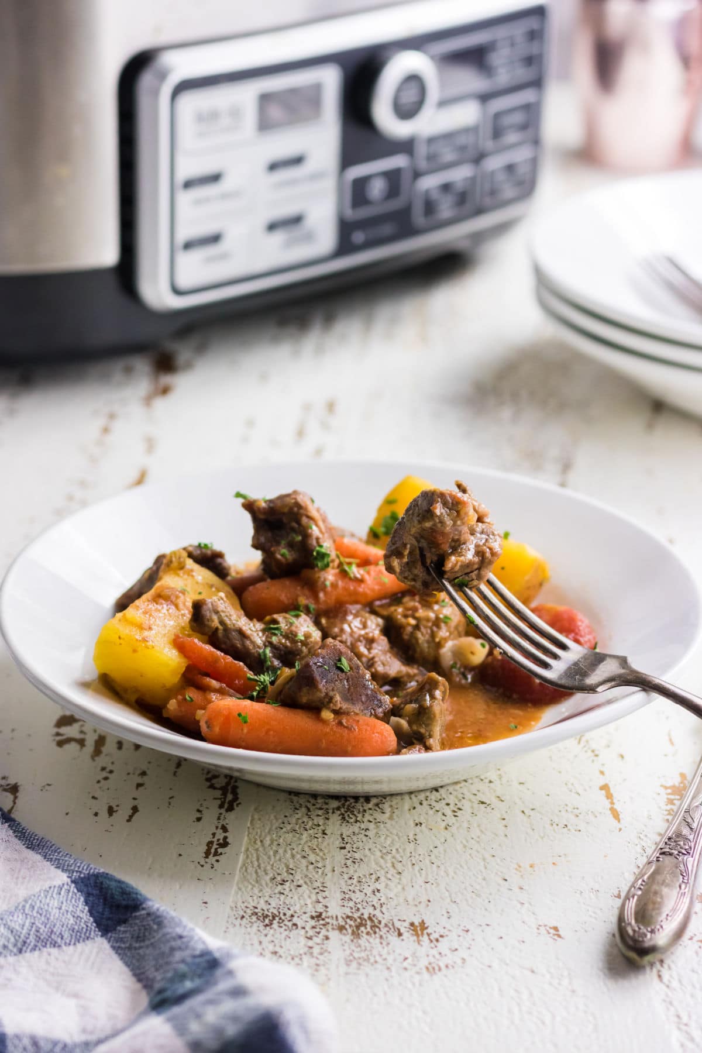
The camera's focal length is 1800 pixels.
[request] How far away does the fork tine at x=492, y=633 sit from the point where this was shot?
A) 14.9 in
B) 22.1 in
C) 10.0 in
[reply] B
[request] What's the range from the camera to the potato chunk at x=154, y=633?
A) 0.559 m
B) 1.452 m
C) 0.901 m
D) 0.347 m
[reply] A
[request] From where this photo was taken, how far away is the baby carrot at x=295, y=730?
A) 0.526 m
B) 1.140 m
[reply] A
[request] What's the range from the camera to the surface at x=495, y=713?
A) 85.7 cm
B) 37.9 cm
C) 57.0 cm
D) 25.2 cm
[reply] C
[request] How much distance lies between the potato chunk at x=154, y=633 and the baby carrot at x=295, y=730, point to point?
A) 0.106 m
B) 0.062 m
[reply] B
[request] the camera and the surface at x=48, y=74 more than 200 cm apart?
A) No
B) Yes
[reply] A
